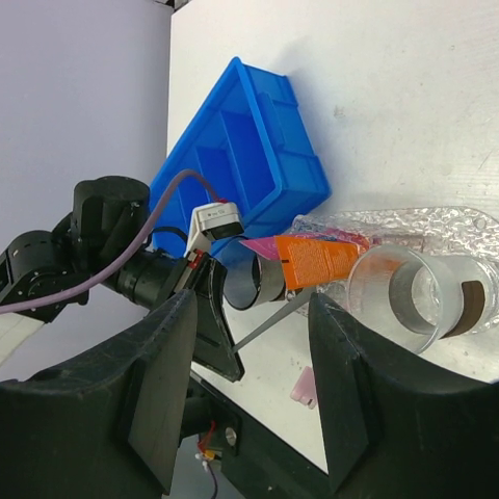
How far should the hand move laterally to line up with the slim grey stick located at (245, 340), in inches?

Approximately 0.4 inches to the left.

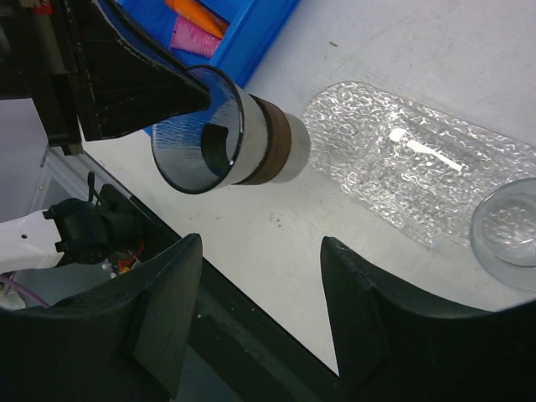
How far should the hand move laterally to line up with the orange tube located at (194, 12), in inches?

Approximately 3.8 inches to the left.

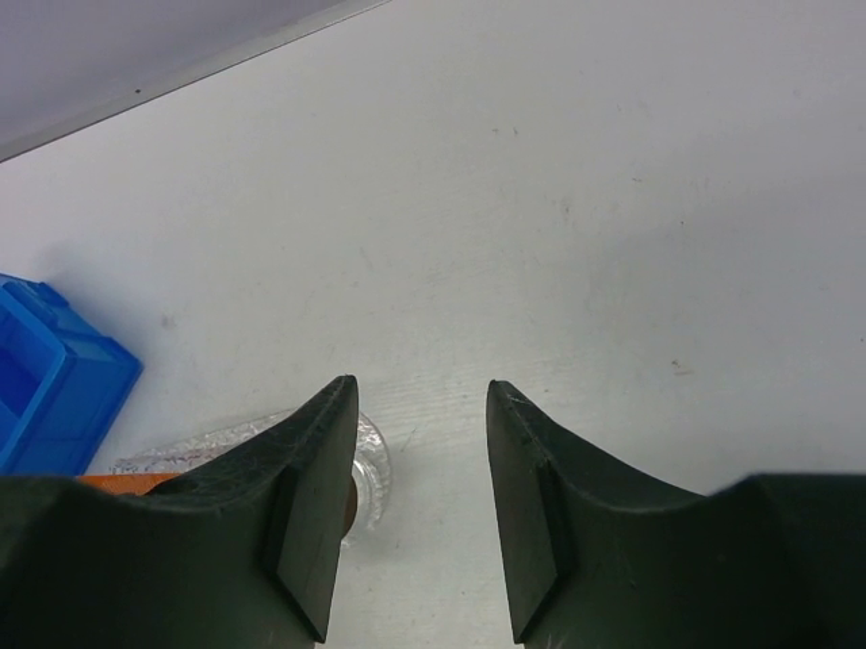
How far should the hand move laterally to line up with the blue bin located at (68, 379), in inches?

Approximately 12.0 inches to the left.

